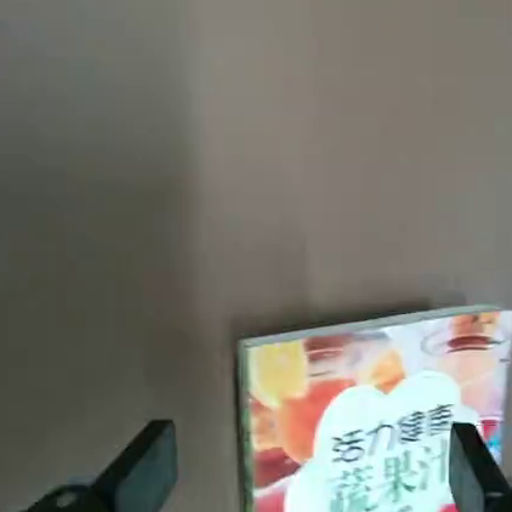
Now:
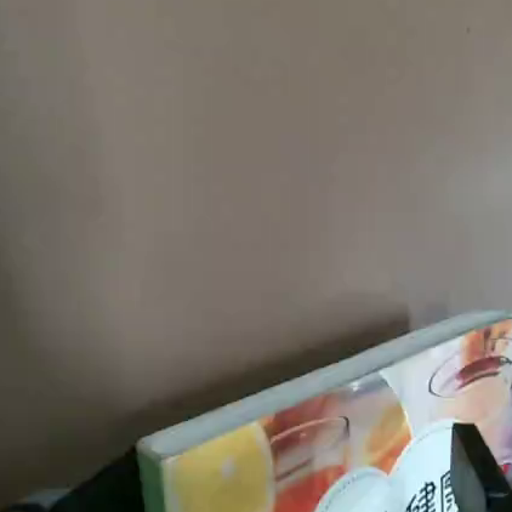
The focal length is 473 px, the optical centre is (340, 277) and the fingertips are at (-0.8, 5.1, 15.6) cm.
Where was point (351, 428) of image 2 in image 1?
[361, 359]
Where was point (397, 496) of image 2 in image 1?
[391, 412]
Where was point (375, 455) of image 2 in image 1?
[377, 380]
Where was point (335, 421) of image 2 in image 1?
[350, 352]
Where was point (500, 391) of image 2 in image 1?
[488, 362]
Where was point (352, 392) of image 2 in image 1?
[362, 336]
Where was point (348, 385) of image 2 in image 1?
[361, 331]
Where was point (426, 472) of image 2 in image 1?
[416, 403]
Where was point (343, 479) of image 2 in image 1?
[353, 389]
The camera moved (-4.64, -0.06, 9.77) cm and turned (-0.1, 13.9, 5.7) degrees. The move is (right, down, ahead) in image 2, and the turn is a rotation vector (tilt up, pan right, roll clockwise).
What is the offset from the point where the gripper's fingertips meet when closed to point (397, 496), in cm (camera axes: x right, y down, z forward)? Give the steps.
In image 1: (391, 412)
Lens distortion: small
Corrected for the turn = (391, 412) rotated by (0.1, -13.9, -5.7) degrees = (289, 411)
Disparity in x = 289 - 397 = -108 px
Pixels from centre = 289 - 340 = -51 px
Depth = (focal length × move right - pixels from centre × move ahead) / disparity = (473 × (-4.64) - (-51) × 9.77) / (-108) = (-2194.72 - (-498.27)) / (-108) = -1696.45 / (-108) = 15.7 cm
Right of the camera = (x - centre x) × depth / focal length = (397 - 340) × 15.7 / 473 = 1.9 cm
Down from the camera = (y - centre y) × depth / focal length = (496 - 277) × 15.7 / 473 = 7.3 cm
Offset = (right, down, depth) - fingertips = (1.9, 7.3, 15.7) - (-0.8, 5.1, 15.6) = (2.7, 2.2, 0.1) cm
Would the fingertips close on that exact spot? no
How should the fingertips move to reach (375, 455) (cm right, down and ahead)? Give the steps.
In image 1: (377, 380)
Lens distortion: small
Corrected for the turn = (377, 380) rotated by (0.1, -13.9, -5.7) degrees = (272, 381)
Disparity in x = 272 - 375 = -103 px
Pixels from centre = 272 - 340 = -68 px
Depth = (focal length × move right - pixels from centre × move ahead) / disparity = (473 × (-4.64) - (-68) × 9.77) / (-103) = (-2194.72 - (-664.36)) / (-103) = -1530.36 / (-103) = 14.9 cm
Right of the camera = (x - centre x) × depth / focal length = (375 - 340) × 14.9 / 473 = 1.1 cm
Down from the camera = (y - centre y) × depth / focal length = (455 - 277) × 14.9 / 473 = 5.6 cm
Offset = (right, down, depth) - fingertips = (1.1, 5.6, 14.9) - (-0.8, 5.1, 15.6) = (1.9, 0.5, -0.7) cm
Would the fingertips close on that exact spot? yes
